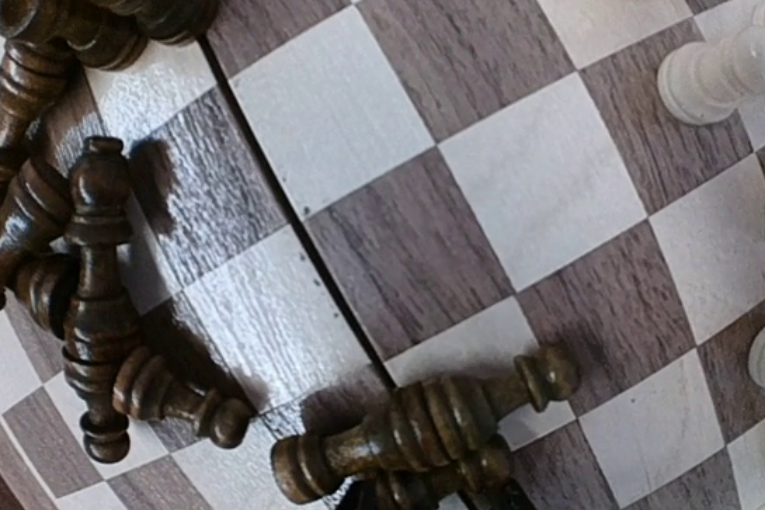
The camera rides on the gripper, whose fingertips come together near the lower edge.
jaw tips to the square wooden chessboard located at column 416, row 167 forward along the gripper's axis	0.02 m
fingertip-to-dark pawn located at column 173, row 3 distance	0.11 m
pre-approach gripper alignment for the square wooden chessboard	left: 0.00 m, up: 0.07 m
